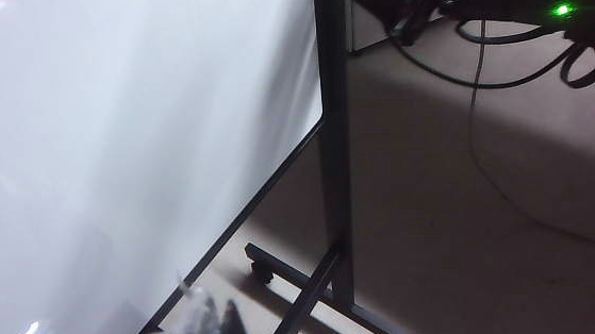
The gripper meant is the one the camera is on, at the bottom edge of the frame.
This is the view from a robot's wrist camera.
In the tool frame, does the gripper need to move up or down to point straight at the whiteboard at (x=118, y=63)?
down

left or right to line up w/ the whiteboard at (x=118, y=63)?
left

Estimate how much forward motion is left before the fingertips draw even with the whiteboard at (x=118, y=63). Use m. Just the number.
0.235

